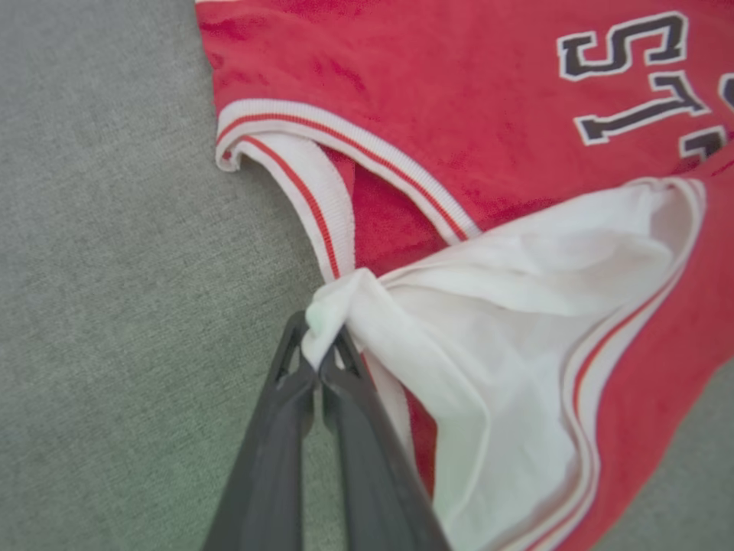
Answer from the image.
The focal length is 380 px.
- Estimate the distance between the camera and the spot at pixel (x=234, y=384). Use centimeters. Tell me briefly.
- Maybe 12.6 cm.
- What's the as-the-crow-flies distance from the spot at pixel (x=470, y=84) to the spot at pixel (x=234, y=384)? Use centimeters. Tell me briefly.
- They're about 14.7 cm apart.
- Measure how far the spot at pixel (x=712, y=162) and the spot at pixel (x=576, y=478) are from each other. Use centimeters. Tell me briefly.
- It comes to 12.8 cm.
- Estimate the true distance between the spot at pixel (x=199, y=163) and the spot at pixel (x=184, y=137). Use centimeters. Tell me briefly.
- Just about 1.4 cm.
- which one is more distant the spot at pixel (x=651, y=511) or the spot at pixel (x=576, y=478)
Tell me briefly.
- The spot at pixel (x=651, y=511) is deeper.
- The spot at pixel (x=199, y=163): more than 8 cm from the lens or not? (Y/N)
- Y.
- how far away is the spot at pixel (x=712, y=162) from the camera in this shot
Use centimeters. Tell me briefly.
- 15.2 cm.
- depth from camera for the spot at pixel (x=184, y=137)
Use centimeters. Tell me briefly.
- 14.4 cm or so.
